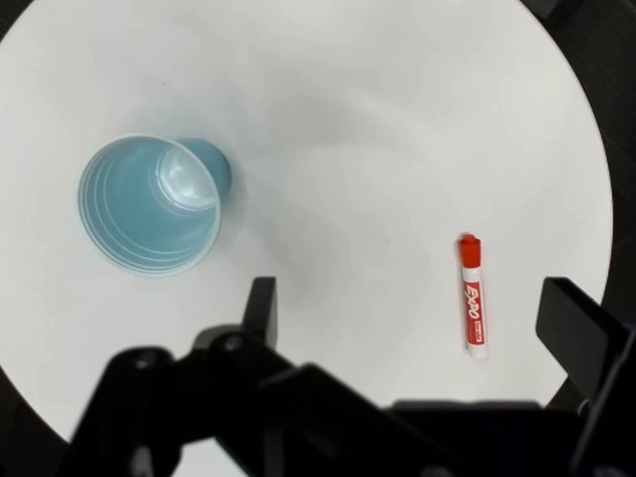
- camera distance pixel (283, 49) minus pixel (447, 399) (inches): -4.4
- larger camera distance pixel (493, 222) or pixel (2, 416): pixel (2, 416)
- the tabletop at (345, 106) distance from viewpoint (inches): 15.9
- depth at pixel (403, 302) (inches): 18.2
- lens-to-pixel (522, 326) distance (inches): 18.6
